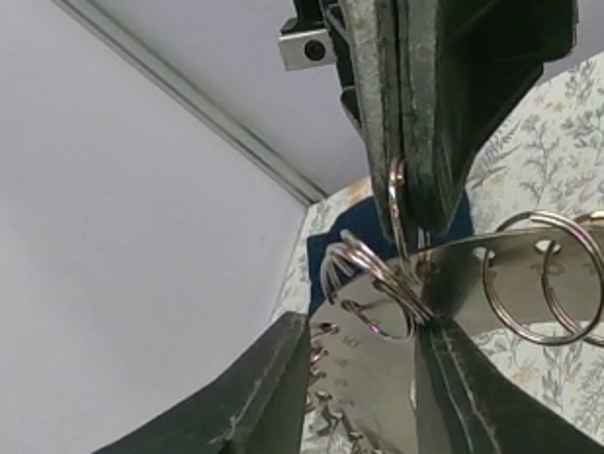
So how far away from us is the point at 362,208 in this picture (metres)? roughly 0.863 metres
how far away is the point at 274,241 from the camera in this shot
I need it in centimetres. roughly 106.5 centimetres
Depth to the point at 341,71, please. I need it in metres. roughly 0.196 metres
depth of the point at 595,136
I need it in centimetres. roughly 69.8 centimetres
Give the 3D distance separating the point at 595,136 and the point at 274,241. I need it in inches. roughly 19.5 inches
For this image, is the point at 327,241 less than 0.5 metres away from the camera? no
